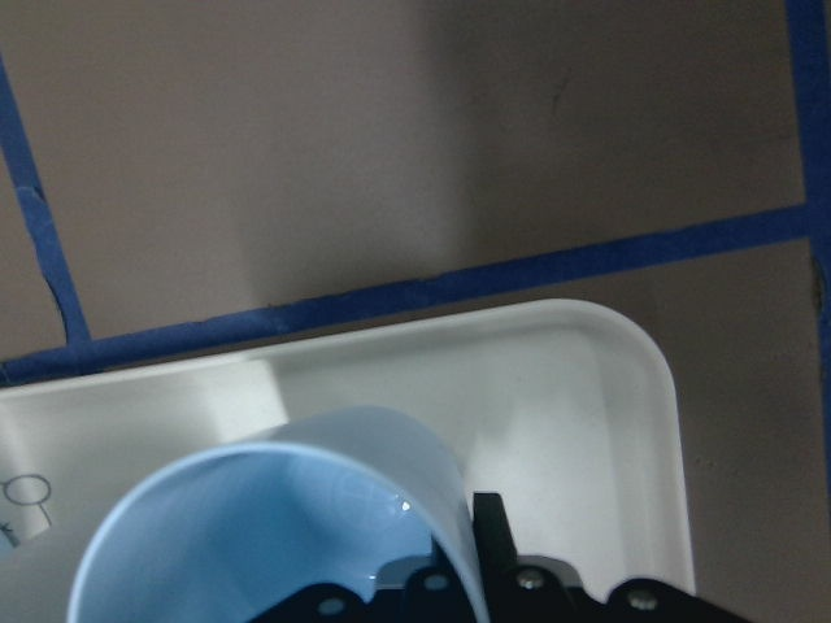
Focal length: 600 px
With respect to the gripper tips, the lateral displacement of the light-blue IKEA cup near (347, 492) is 4 cm left.
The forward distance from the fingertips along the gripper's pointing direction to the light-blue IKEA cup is 3 cm.
